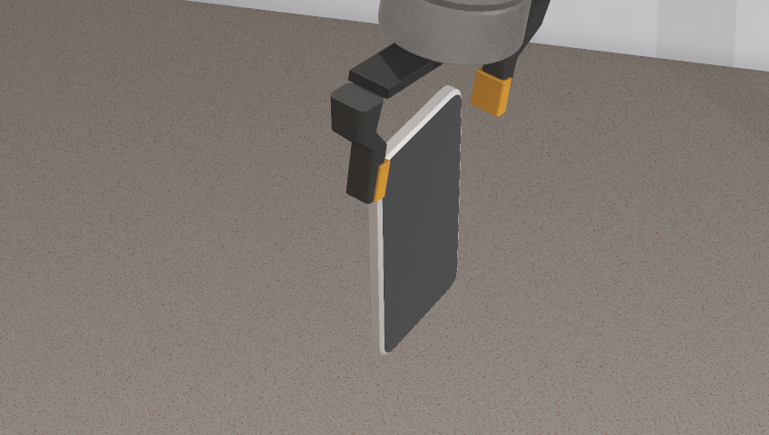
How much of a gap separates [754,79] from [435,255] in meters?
2.800

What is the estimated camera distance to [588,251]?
2956 mm

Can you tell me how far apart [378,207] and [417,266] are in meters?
0.074

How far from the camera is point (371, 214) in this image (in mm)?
943

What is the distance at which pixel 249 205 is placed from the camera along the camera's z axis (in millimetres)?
3151

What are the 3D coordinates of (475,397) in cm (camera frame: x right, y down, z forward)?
(11.3, 22.4, 251.5)

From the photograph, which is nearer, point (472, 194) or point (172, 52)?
point (472, 194)

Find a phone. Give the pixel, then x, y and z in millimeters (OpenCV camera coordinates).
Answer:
(415, 220), at (15, 2, 976)

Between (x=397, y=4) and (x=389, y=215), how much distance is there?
0.107m

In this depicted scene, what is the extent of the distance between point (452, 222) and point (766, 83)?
2775mm

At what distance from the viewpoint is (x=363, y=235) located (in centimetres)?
302.8

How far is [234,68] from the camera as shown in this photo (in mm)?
3831

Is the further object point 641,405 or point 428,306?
point 641,405

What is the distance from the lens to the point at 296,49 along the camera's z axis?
3943 mm

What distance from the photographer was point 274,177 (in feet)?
10.724

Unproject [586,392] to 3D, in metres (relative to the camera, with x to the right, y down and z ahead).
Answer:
(0.252, 0.219, 2.523)

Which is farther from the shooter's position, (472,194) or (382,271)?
(472,194)

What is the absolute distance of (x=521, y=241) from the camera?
2996 mm
